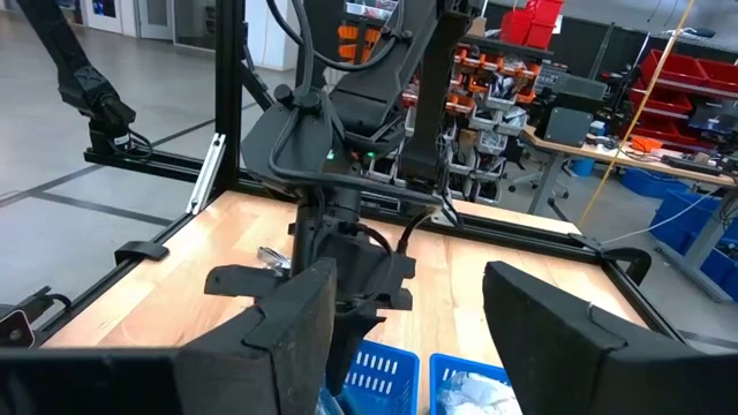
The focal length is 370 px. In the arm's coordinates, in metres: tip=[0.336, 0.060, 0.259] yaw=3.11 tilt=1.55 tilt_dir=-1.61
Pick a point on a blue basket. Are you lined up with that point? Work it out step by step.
Blue basket: at (446, 364)
Going straight down, the gripper lands: below the image
Offset right in the image ≈ 0.091 m
Offset up in the image ≈ 0.172 m
Image right, in the arm's axes = (cos(yaw), sin(yaw)) = (cos(3.11), sin(3.11)) = (-1.000, 0.032)
Image up, in the arm's axes = (-sin(yaw), cos(yaw)) = (-0.032, -1.000)
Move = offset right * image right + offset up * image up = 0.091 * (-1.000, 0.032) + 0.172 * (-0.032, -1.000) = (-0.097, -0.169) m
Target = tip + move = (0.336, 0.060) + (-0.097, -0.169) = (0.239, -0.109) m
Distance to move = sqrt((-0.097)^2 + (-0.169)^2) = 0.195 m
Lined up (within 0.02 m)? 0.195 >= 0.02, so no
